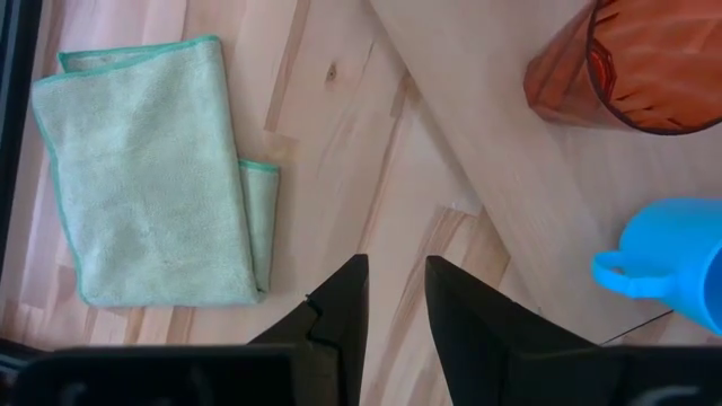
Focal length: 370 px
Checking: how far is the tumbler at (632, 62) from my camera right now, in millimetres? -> About 247 millimetres from the camera.
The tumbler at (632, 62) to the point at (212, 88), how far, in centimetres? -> Just about 33.1 centimetres.
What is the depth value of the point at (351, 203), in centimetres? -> Around 35.2 centimetres.
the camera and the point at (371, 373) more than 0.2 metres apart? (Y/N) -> Y
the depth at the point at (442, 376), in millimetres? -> Around 375 millimetres.
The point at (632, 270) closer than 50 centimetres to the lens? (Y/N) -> Y
